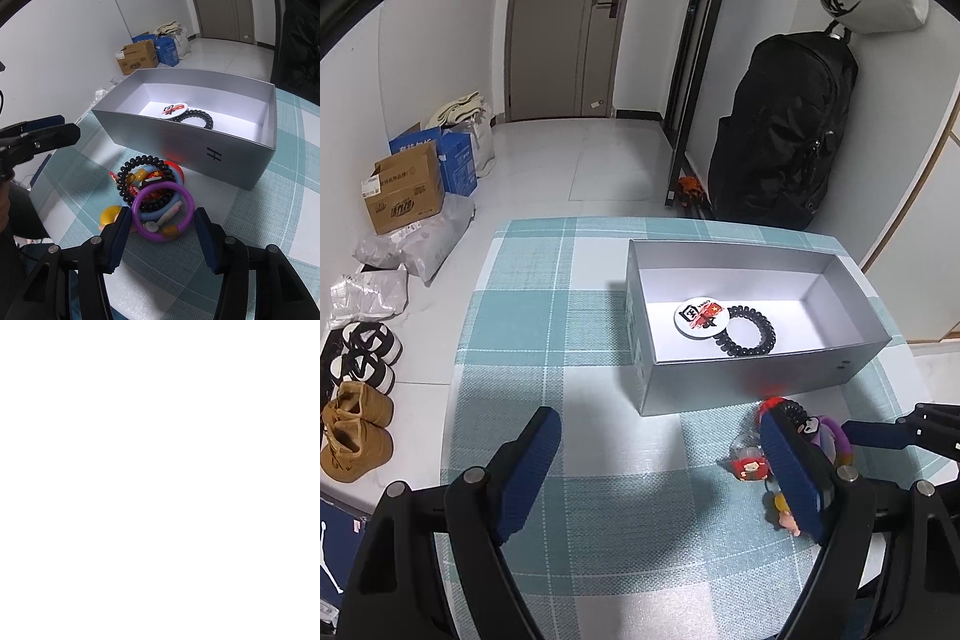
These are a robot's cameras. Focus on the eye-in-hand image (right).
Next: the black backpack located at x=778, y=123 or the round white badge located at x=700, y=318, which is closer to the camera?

That would be the round white badge.

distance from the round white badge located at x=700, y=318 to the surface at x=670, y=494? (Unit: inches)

Straight line: 5.1 inches.

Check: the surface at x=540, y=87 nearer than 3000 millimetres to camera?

Yep.

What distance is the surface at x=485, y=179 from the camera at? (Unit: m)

Depth: 1.196 metres.

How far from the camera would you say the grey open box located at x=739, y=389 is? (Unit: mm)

Its depth is about 173 millimetres.

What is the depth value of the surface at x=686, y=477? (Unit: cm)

Roughly 15.9 centimetres.

